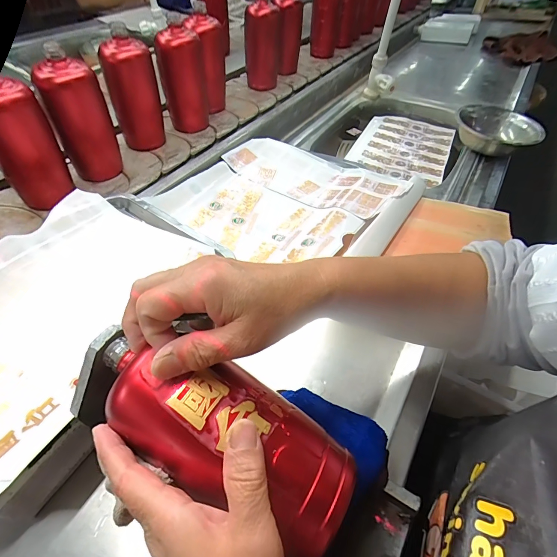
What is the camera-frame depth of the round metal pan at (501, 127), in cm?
70.8
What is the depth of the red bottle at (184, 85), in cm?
66.0
